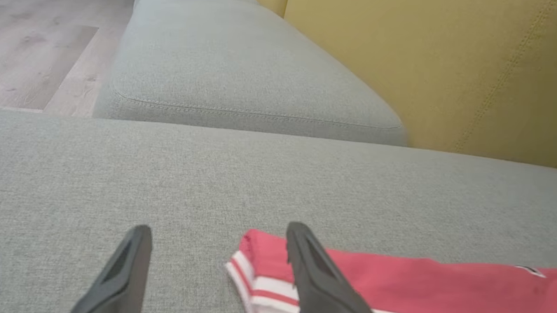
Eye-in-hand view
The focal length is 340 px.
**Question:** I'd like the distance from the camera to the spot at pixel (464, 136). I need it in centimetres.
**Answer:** About 66.9 cm

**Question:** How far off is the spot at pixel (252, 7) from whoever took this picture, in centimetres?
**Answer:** About 135.7 cm

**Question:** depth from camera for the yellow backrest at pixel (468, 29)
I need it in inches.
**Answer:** About 26.3 in

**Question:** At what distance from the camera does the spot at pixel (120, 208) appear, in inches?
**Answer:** About 8.9 in

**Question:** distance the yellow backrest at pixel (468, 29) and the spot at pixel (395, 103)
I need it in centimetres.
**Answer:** About 18.4 cm

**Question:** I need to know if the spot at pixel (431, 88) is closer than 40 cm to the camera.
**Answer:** Nope

